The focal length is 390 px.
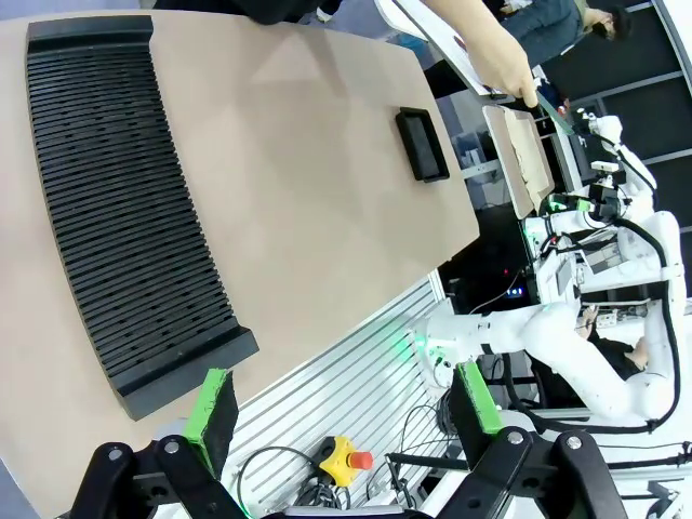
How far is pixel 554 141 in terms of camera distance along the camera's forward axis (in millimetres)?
3859

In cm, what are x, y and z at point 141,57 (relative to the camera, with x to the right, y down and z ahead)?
(-27.4, -27.9, 42.5)

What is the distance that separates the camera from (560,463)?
0.295ft

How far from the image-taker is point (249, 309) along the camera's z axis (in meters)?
0.52

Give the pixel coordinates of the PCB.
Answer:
(549, 106)

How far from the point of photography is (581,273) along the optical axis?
284.0cm

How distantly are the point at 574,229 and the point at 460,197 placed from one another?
3.778 ft

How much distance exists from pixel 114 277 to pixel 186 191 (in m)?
0.14

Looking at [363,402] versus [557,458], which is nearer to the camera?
[557,458]

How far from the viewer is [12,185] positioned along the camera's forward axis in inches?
12.06

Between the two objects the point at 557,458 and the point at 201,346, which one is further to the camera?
the point at 201,346

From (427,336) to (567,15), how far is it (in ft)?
4.88

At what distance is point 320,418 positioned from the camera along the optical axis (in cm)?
76.8

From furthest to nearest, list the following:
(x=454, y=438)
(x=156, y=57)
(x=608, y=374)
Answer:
(x=454, y=438)
(x=608, y=374)
(x=156, y=57)

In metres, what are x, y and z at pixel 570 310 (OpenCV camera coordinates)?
(0.567, 0.114, 0.874)

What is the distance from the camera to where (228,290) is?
50.6 centimetres

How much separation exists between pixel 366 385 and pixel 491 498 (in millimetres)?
829

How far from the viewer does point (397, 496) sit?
0.85 m
